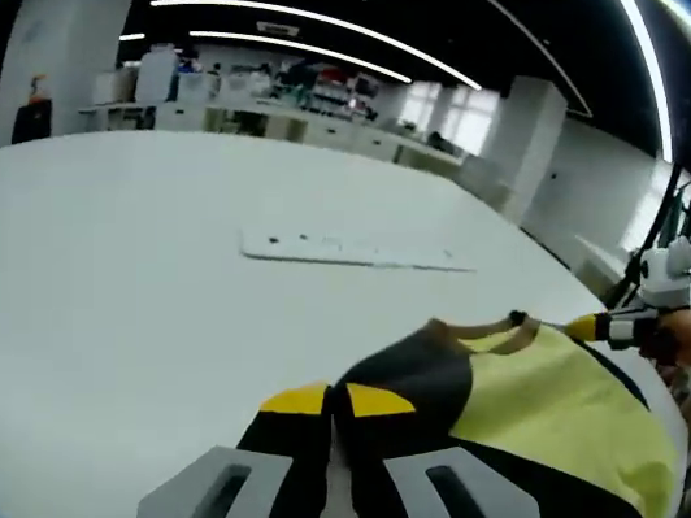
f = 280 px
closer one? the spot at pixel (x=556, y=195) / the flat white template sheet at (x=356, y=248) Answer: the flat white template sheet at (x=356, y=248)
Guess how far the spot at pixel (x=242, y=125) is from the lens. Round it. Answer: 4.1 m
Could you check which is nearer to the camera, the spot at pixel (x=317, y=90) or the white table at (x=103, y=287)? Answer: the white table at (x=103, y=287)
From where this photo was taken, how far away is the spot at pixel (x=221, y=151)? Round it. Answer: 0.5 m
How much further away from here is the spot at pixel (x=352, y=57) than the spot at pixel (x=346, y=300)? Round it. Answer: 4.6 m
